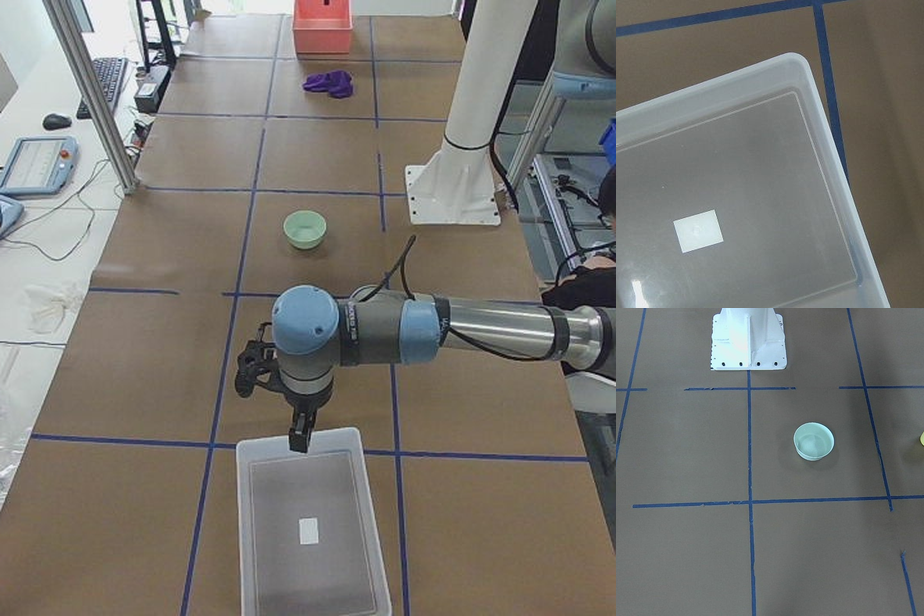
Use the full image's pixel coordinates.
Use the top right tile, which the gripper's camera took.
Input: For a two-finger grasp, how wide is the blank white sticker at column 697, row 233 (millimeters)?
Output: That'd be about 45 mm.
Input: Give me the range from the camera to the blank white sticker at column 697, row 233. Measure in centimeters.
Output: Close to 38 cm.
